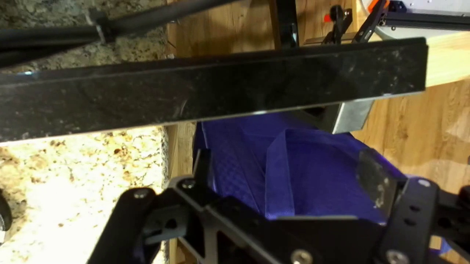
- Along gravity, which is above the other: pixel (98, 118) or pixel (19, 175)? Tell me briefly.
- Pixel (98, 118) is higher.
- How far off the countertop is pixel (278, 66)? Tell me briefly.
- Its height is 11.6 inches.
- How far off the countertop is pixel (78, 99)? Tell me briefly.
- It's 11.5 inches up.
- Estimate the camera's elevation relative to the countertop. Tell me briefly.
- The camera is at 17.2 inches.
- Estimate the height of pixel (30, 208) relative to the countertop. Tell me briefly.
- It's 0.0 inches up.
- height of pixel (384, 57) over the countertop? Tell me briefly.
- Its height is 11.7 inches.
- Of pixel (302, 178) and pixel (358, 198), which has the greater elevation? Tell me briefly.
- Pixel (358, 198) is higher.
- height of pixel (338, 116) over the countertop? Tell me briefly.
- Its height is 10.0 inches.
